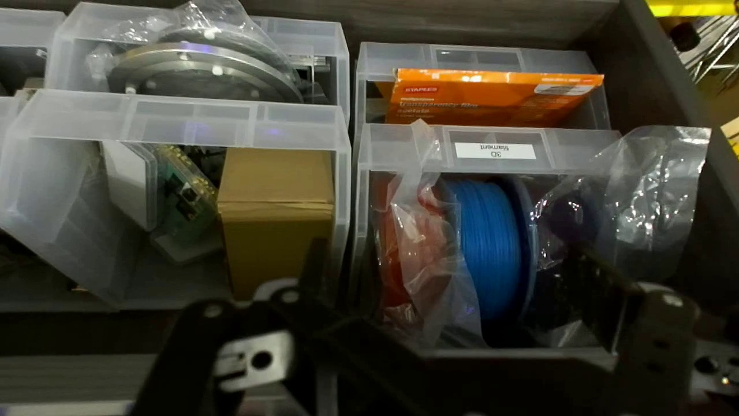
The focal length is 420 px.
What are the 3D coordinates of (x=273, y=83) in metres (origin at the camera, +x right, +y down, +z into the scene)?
(-0.096, -0.124, 0.421)

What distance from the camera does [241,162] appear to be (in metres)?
0.386

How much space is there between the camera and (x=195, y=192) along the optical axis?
0.412 meters

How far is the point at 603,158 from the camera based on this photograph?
39.0cm

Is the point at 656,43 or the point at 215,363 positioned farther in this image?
the point at 656,43

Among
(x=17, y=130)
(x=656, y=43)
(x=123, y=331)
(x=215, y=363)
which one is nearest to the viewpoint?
(x=215, y=363)

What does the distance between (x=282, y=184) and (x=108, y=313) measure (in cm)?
33.6

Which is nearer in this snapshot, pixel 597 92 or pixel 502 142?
pixel 502 142

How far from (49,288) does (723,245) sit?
0.716 metres

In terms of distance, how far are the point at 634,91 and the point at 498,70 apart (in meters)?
0.139

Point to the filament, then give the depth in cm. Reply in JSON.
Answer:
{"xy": [489, 249], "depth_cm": 42.0}

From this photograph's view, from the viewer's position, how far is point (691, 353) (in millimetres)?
89

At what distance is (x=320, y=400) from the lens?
10.0 cm

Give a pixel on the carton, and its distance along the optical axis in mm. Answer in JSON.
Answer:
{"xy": [277, 196], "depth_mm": 365}

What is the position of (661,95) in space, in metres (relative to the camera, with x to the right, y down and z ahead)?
(0.280, -0.109, 0.408)

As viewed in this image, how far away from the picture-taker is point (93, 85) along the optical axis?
15.95 inches

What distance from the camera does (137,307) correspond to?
53.0 centimetres

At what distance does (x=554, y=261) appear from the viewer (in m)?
0.404

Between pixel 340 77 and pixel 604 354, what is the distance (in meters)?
0.329
